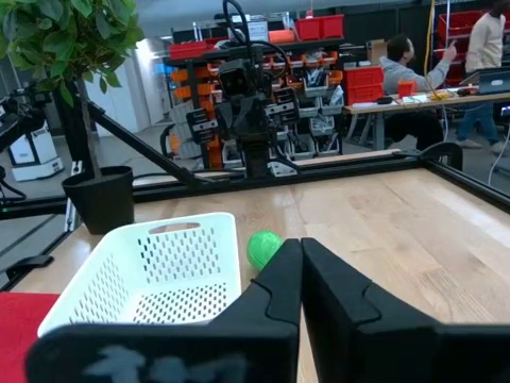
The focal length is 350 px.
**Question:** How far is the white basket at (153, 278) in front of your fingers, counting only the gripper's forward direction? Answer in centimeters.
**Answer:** 23.9 cm

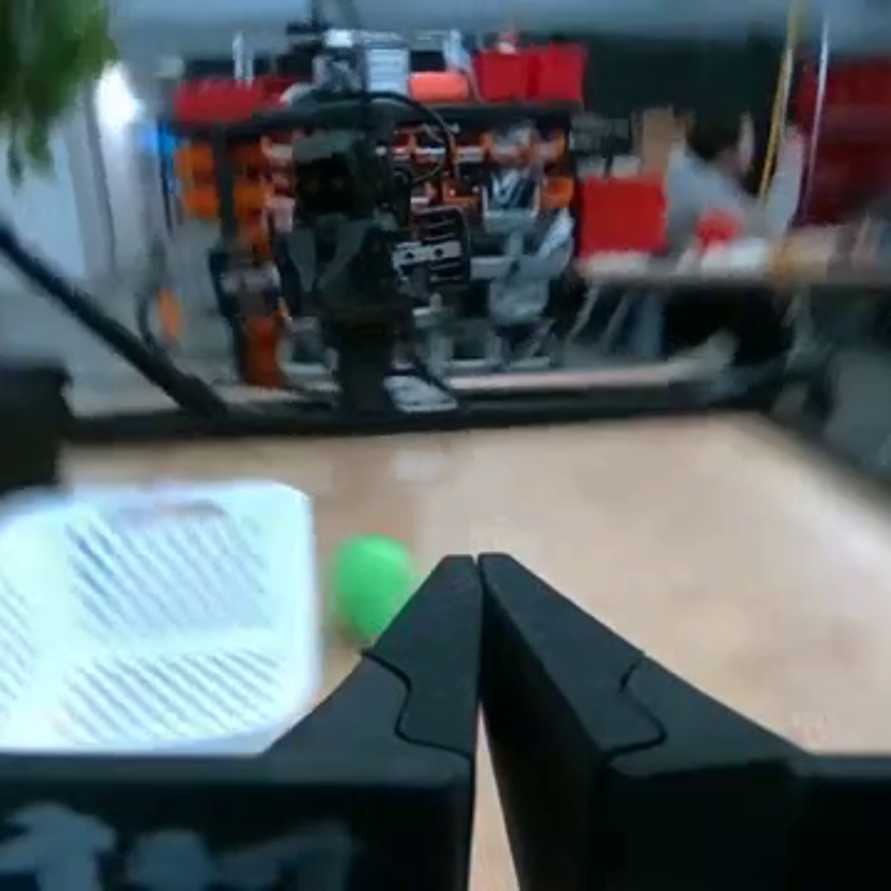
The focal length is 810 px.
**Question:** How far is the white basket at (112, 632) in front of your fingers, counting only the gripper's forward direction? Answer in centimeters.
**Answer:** 23.9 cm

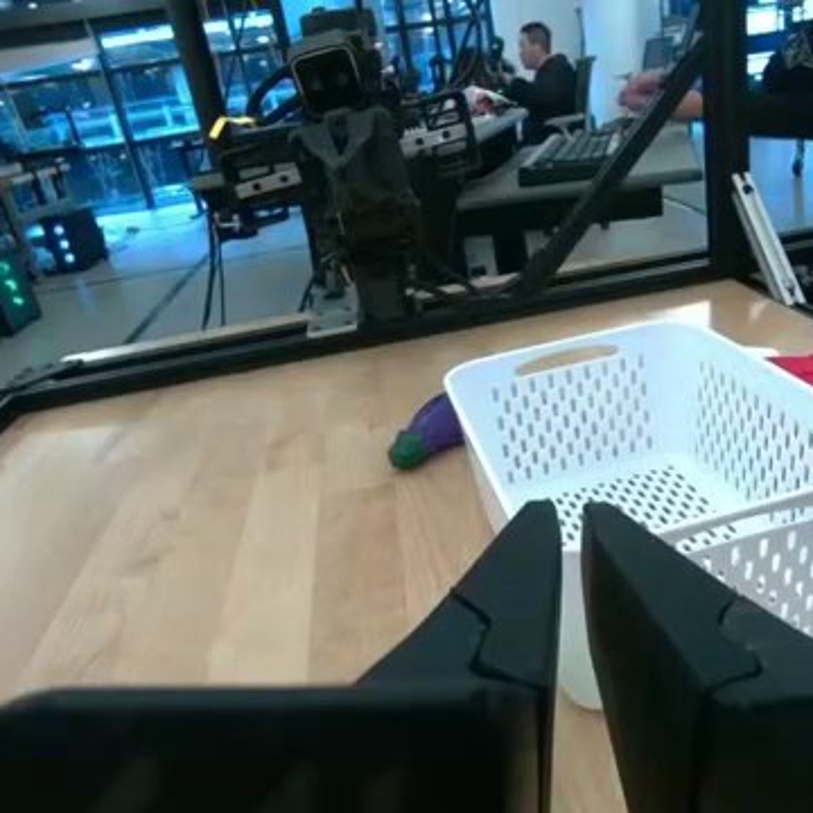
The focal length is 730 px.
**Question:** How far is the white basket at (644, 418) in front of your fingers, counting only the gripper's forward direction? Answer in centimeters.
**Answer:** 31.9 cm

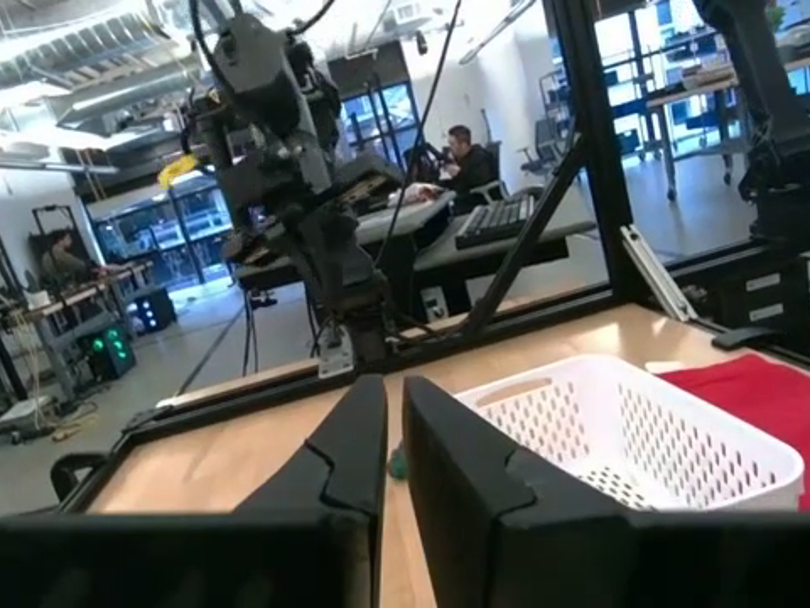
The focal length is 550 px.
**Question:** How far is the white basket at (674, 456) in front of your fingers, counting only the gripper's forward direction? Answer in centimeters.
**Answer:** 20.1 cm

